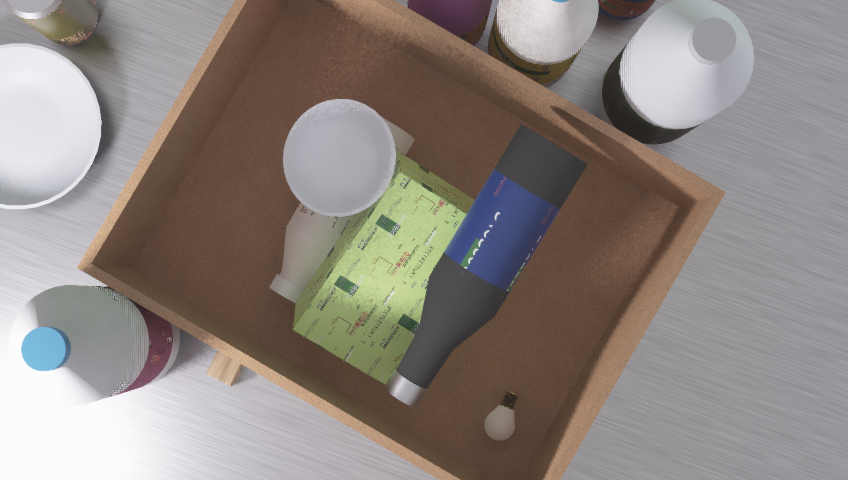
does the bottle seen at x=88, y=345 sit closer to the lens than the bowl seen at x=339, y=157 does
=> yes
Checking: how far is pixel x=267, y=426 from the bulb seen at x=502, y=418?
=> 0.7 feet
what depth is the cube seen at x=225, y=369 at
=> 4.3 feet
